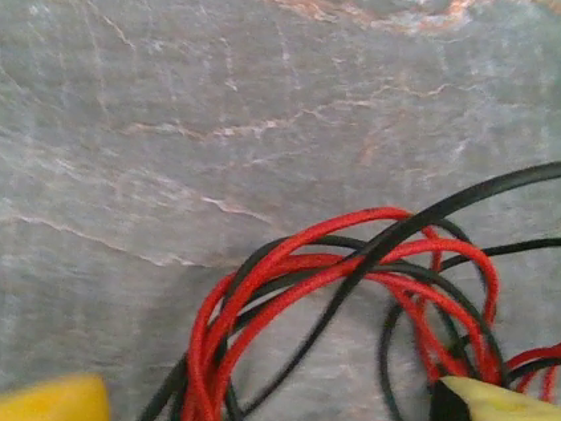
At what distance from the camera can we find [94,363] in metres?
0.150

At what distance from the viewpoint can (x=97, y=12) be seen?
0.166 meters

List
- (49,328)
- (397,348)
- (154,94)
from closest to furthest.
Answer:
(49,328), (154,94), (397,348)

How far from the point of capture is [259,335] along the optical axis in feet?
0.560

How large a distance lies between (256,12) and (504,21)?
121 mm

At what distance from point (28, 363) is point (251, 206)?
0.271ft

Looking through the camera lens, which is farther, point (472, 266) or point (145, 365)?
point (472, 266)

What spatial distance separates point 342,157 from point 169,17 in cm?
7.8

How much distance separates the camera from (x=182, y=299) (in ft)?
0.535

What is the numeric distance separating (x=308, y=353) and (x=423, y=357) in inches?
1.84

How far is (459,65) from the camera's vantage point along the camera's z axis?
22.3 centimetres

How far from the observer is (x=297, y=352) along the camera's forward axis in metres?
0.175

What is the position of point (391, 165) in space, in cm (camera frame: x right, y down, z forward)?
(4.3, -1.7, 20.2)

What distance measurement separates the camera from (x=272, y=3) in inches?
7.56

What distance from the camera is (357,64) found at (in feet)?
0.665

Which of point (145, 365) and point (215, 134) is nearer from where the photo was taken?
point (145, 365)

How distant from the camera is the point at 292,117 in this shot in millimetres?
188

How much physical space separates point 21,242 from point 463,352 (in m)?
0.158

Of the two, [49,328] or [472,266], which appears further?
[472,266]

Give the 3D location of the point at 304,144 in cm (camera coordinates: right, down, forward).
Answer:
(0.8, -2.4, 18.8)

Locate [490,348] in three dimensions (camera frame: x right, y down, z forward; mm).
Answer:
(73, 48, 183)

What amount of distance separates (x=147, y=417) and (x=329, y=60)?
0.455 ft

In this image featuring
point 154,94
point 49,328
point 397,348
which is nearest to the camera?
point 49,328
